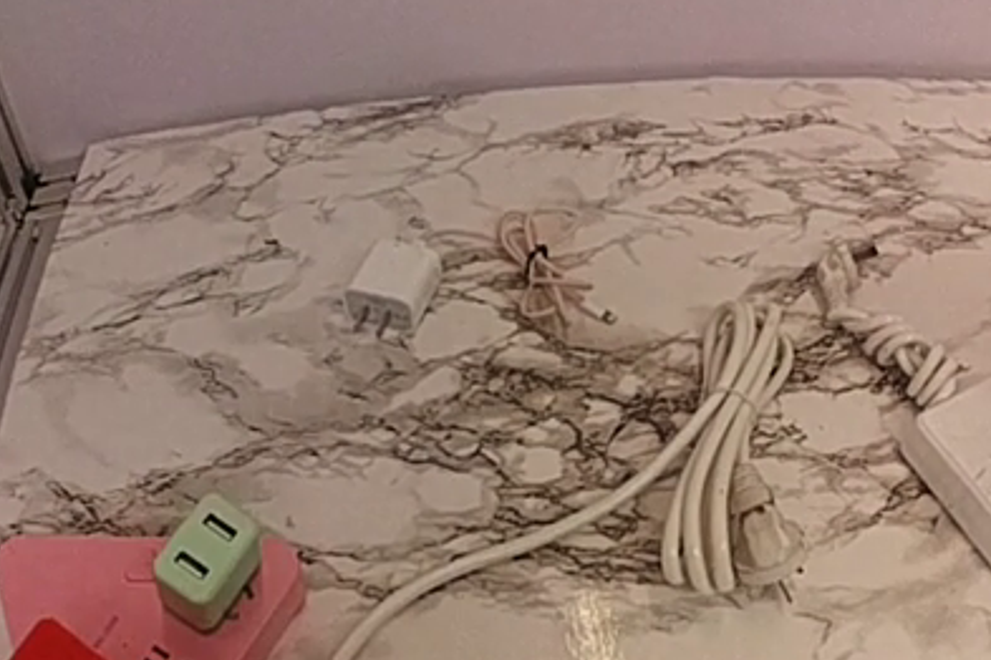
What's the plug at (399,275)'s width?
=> 4.2 cm
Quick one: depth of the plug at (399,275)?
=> 45.2 cm
